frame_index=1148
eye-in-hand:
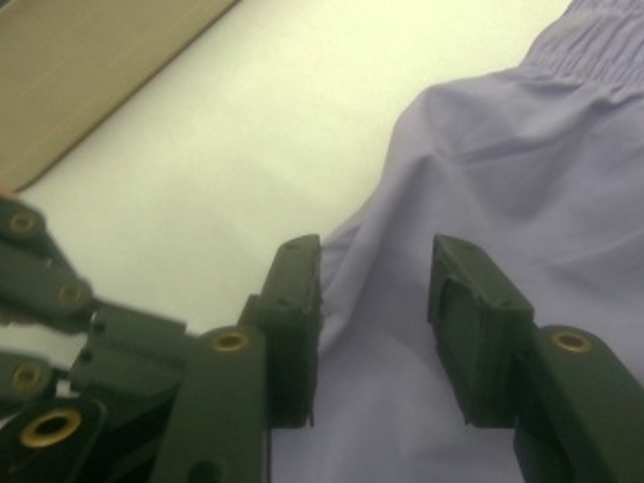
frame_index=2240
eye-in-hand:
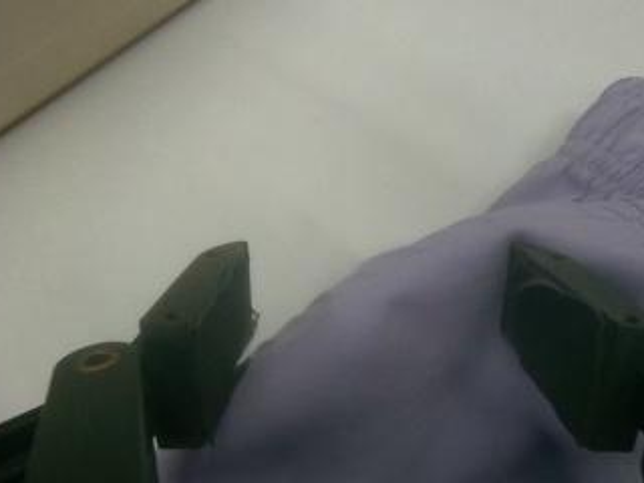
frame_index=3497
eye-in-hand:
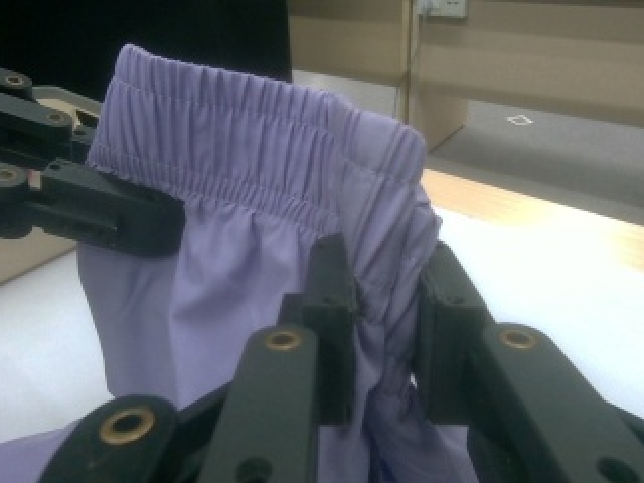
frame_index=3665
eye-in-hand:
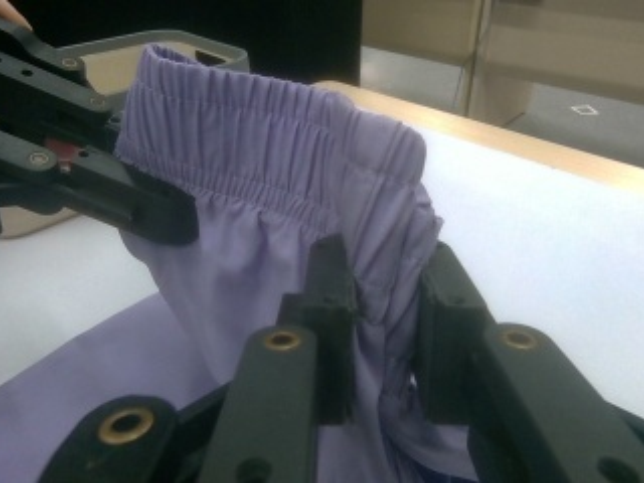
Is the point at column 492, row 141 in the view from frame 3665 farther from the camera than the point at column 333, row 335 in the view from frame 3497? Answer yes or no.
Yes.

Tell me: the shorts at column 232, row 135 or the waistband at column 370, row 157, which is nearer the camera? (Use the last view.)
The waistband.

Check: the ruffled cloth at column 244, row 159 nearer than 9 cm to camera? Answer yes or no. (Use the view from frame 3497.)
No.

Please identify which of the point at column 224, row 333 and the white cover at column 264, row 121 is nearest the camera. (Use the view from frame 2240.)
The point at column 224, row 333.

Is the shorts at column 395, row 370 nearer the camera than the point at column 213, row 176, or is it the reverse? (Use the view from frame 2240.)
The shorts at column 395, row 370.

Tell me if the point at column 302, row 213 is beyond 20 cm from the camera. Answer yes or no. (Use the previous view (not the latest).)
No.

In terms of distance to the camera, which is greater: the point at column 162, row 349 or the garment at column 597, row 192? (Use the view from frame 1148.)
The garment at column 597, row 192.

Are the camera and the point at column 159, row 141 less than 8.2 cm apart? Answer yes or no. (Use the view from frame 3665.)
No.

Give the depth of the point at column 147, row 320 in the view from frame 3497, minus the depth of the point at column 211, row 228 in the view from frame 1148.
-5.8 cm.

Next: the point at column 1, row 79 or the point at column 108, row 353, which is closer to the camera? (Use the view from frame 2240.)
The point at column 108, row 353.

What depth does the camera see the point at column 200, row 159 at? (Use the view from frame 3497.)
11.5 cm.

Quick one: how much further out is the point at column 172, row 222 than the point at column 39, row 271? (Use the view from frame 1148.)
10.0 cm.

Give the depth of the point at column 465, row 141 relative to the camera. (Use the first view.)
14.8 cm.

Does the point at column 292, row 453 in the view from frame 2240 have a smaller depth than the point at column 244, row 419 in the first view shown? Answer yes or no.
No.

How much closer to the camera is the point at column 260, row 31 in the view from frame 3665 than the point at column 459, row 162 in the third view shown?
70.1 cm.

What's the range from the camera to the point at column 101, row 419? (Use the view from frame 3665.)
5.6 cm.

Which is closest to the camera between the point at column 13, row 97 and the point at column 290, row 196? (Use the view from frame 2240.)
The point at column 290, row 196.

